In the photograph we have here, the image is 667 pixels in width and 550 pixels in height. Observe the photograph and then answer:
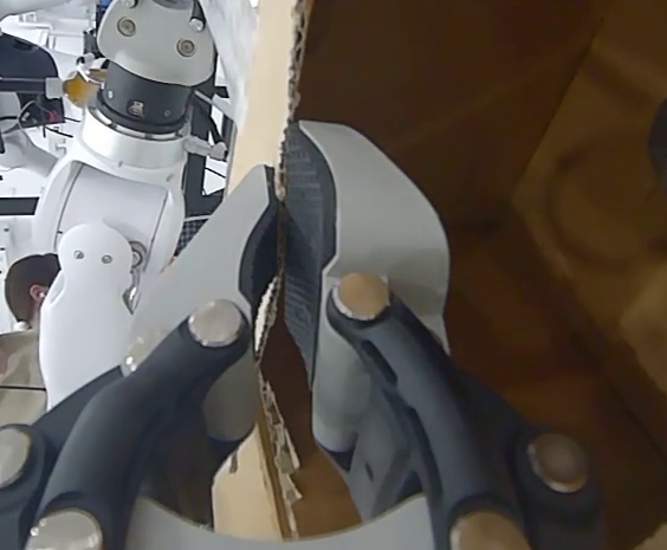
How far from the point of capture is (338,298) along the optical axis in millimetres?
82

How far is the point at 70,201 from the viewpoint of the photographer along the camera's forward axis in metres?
0.393

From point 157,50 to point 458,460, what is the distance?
333 millimetres

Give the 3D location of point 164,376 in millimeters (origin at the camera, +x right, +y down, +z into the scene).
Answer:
(-22, 13, 77)

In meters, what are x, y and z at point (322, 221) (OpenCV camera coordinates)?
(-0.002, -0.008, 0.094)

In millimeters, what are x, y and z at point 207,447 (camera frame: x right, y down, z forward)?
(-17, 23, 85)

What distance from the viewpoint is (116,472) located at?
0.069m

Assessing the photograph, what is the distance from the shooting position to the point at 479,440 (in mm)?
72

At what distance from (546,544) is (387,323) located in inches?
1.15

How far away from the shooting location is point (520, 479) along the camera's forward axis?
0.072 m

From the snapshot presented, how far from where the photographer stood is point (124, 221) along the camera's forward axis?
401 millimetres

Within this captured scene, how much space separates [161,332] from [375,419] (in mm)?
32

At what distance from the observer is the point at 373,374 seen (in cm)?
8.1

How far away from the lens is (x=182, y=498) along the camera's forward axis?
8.1 cm

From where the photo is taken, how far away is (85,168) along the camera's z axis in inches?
15.23

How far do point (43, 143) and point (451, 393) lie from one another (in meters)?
1.711

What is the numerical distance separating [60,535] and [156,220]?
36.5 cm
